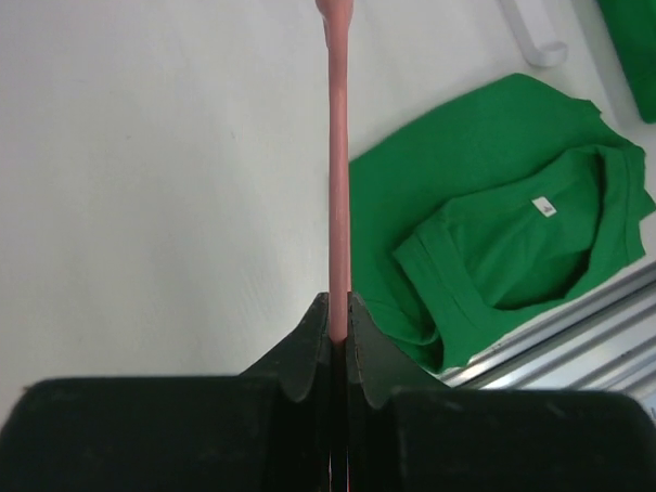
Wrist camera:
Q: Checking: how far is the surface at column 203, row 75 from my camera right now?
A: 37.0 centimeters
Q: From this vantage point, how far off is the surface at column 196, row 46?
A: 37.0 centimeters
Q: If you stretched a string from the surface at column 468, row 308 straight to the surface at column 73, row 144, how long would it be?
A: 35.4 centimeters
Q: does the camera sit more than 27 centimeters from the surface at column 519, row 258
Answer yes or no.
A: yes
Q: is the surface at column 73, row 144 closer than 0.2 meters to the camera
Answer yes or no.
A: no
